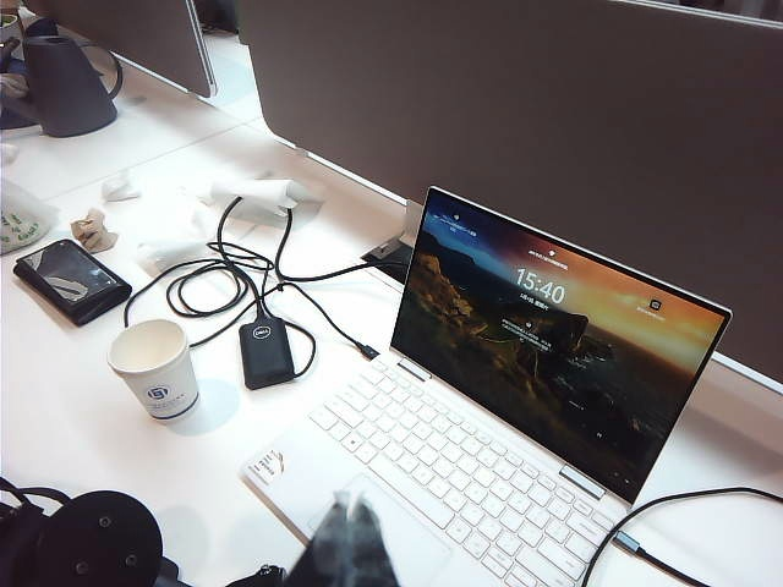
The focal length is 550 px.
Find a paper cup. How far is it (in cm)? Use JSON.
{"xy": [153, 368], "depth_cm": 52.4}
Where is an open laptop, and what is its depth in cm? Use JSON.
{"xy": [538, 380], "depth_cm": 53.0}
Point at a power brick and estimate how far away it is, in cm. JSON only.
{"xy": [266, 350], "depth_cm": 63.4}
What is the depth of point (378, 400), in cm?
59.3
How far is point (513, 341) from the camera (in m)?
0.541
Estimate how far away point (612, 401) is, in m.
0.485
